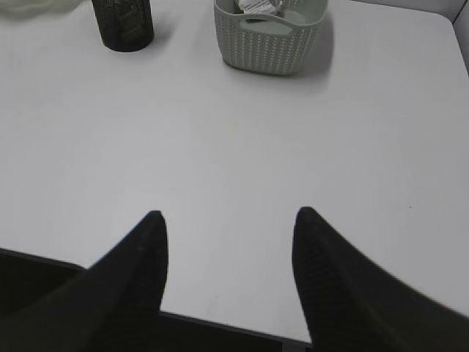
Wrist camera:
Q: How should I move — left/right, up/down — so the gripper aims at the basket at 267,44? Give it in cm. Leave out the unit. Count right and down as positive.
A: (5.2, -1.9)
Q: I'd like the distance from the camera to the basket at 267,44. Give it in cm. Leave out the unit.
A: 46.9
